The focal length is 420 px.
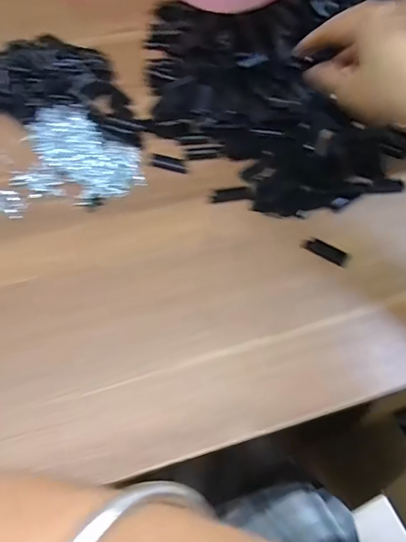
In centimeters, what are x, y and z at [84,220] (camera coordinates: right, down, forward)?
(-9.7, -4.2, 34.7)

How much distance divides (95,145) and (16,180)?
0.07 m

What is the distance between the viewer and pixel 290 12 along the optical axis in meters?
0.42

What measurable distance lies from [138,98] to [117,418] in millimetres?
293

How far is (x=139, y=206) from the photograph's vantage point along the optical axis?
0.36m

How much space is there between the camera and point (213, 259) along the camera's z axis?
343mm

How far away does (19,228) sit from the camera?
0.34m

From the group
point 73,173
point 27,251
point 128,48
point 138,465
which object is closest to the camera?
point 138,465

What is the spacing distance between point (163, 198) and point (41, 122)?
0.456 ft

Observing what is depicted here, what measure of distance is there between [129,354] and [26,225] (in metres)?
0.13

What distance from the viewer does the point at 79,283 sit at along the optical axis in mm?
329

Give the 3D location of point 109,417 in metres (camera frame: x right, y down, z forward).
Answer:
(-0.064, 0.100, 0.289)

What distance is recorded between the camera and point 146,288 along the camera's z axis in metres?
0.34

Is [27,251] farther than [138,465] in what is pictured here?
Yes

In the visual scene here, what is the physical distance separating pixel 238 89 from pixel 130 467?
1.116ft

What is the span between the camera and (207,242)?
1.140 feet

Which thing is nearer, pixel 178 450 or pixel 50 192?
pixel 178 450

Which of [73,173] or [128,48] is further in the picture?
[128,48]

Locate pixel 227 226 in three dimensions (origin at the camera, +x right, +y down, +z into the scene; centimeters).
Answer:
(2.0, -3.7, 35.0)

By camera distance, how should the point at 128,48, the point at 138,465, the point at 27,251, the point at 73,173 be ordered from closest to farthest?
the point at 138,465 < the point at 27,251 < the point at 73,173 < the point at 128,48

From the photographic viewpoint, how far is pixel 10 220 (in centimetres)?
34.2

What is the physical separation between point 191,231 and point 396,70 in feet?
0.60

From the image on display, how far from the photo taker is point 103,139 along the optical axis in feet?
1.24
